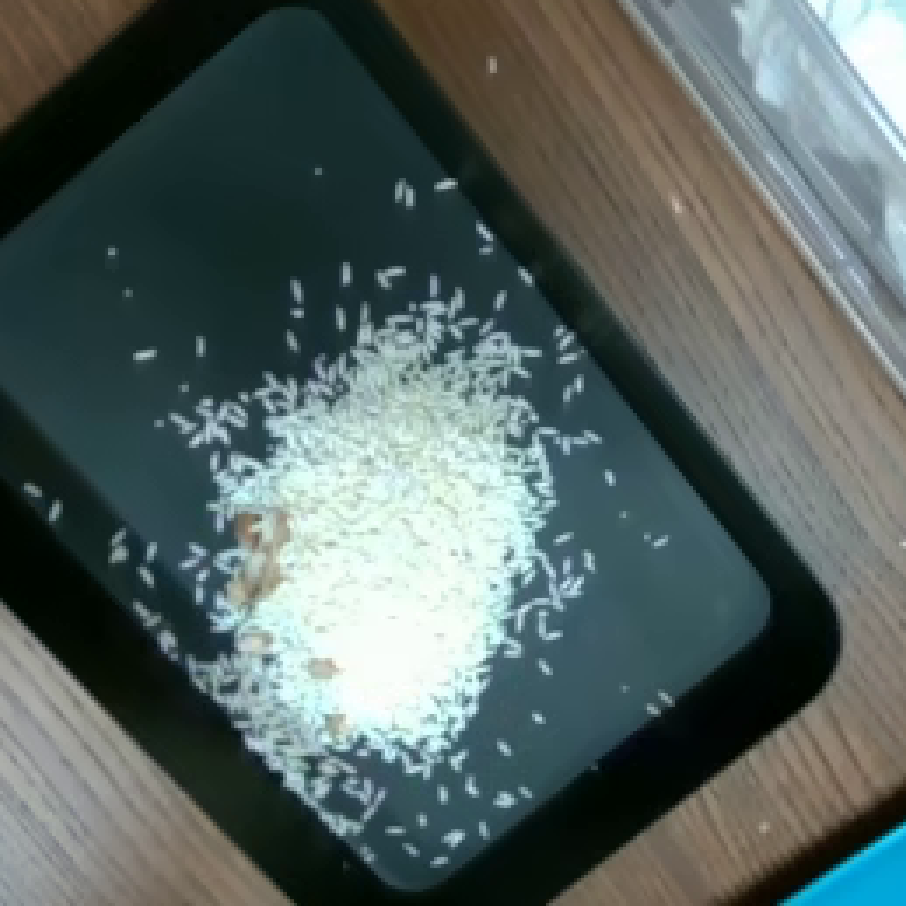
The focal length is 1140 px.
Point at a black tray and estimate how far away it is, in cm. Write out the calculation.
Location: (187, 194)
Endpoints: (26, 123), (634, 832)
Apparent size = √((634 - 26)² + (832 - 123)²) = 934 px
Actual size ≈ 29.5 cm
Depth = focal length · actual size / apparent size = 1140 · 29.5 / 934 = 36.0 cm
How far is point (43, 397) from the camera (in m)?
0.352
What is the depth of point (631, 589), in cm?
37.8
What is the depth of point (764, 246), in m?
0.359
